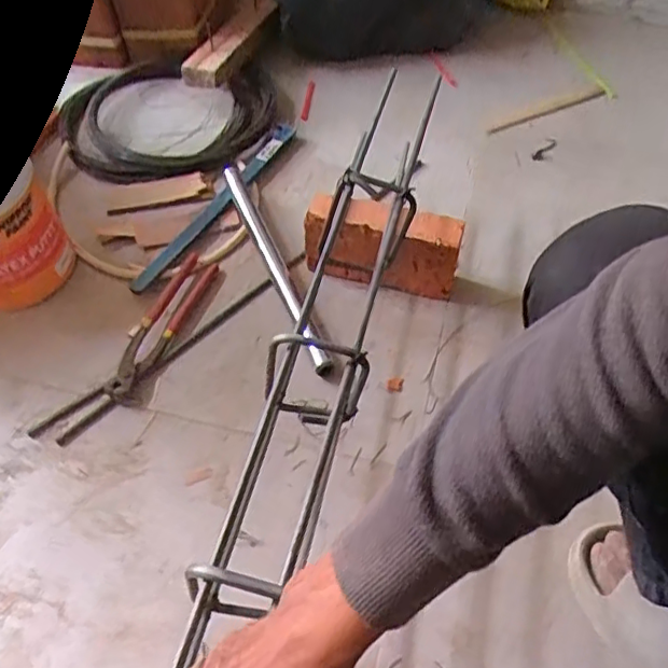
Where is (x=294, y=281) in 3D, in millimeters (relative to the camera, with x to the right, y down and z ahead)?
(-50, -67, 813)

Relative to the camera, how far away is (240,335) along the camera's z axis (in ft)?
2.506

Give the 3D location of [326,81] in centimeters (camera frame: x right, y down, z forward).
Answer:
(-1.2, -41.6, 104.8)

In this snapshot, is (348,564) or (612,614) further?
(612,614)

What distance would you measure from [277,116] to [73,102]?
0.322m

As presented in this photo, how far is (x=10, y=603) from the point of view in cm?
59.2

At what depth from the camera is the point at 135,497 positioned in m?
0.656

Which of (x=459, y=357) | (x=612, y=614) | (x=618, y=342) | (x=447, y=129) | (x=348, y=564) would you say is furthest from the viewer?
(x=447, y=129)

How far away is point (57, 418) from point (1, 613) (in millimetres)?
202

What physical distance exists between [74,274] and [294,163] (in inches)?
14.13

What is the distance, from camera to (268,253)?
0.820 metres

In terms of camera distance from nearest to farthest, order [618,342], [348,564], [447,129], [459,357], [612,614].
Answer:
[618,342] → [348,564] → [612,614] → [459,357] → [447,129]

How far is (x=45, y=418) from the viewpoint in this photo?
0.704 metres

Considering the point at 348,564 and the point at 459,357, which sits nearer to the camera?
the point at 348,564

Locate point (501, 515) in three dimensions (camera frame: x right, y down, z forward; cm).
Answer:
(7.3, 7.9, 27.7)

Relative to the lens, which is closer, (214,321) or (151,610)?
(151,610)

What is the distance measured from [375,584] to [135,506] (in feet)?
1.379

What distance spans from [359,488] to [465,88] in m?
0.746

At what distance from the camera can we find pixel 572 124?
94.8 centimetres

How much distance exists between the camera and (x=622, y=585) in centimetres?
54.7

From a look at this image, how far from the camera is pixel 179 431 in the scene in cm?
69.6

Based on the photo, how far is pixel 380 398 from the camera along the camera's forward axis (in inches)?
28.15

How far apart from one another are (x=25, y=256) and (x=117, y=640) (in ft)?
1.454
